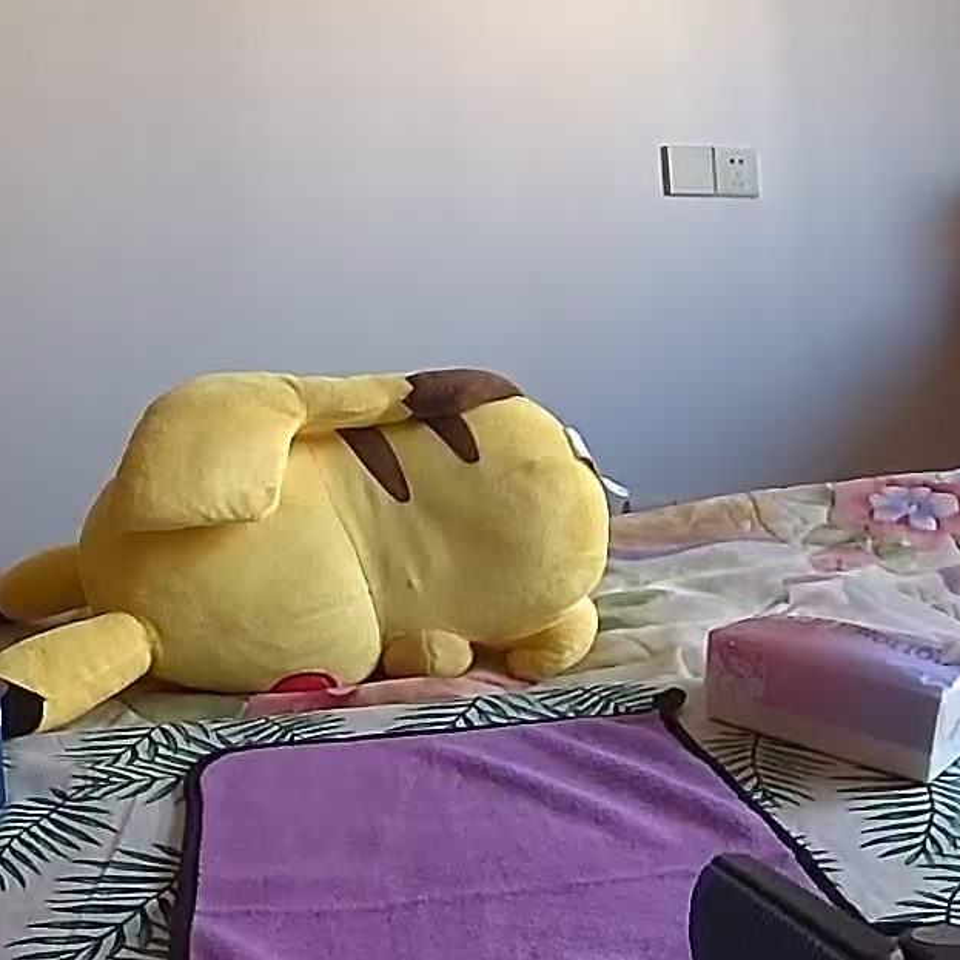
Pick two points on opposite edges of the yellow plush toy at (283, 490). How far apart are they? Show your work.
True size ≈ 21.6 cm
Edge pixels: (272, 375), (302, 672)
Size in the image = √((302 - 272)² + (672 - 375)²) = 299 px
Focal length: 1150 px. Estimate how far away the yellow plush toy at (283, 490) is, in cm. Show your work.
Distance from the camera = focal length × true size / size in the image = 1150 × 21.6 / 299 = 83.1 cm
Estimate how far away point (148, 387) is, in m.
1.82
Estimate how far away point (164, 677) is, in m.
0.79
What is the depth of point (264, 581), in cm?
78.7
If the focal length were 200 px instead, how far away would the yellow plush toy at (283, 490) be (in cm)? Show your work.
Distance from the camera = focal length × true size / size in the image = 200 × 21.6 / 299 = 14.4 cm
